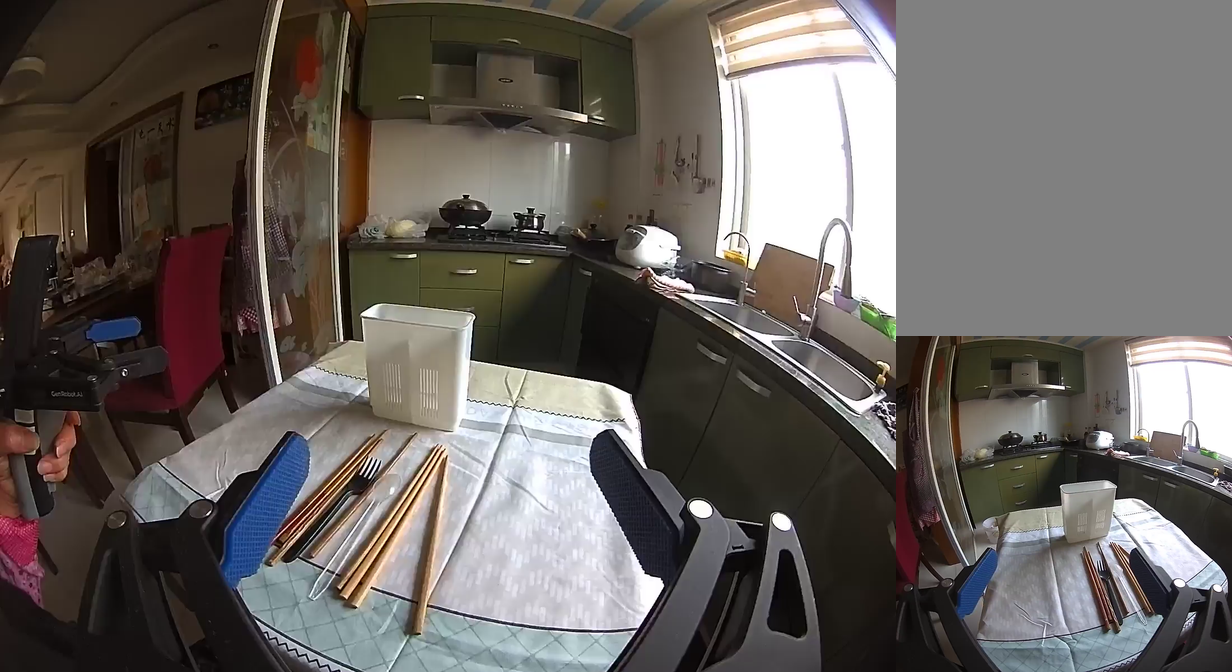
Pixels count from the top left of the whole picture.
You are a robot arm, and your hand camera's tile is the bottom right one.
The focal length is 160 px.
Camera distance of the white bin near (x=992, y=530) in millimetres? Answer in JSON. Answer: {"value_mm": 1409}
Tell me how far into the scene the sink near (x=1191, y=472) sits, measured from the camera. Measure in millimetres. Answer in JSON. Answer: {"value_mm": 996}
Quick one: depth of the black fork near (x=1107, y=584) in millimetres? Answer in JSON. Answer: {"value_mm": 305}
In this photo, does the white slotted utensil holder near (x=1088, y=511) lie less than 950mm from the point the shot was taken from? Answer in JSON. Answer: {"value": true}
How far is the surface at (x=985, y=440) from where the picture was taken in millimetres? Answer in JSON. Answer: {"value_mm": 1833}
Say how far the black fork near (x=1107, y=584) is from the sink near (x=1191, y=472). Measure in millimetres. Answer in JSON. Answer: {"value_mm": 1272}
Estimate depth: the cloth-covered table near (x=1026, y=582). Measure in millimetres. Answer in JSON. Answer: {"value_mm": 321}
the depth at the surface at (x=1011, y=525) in millimetres? Answer in JSON. Answer: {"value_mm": 530}
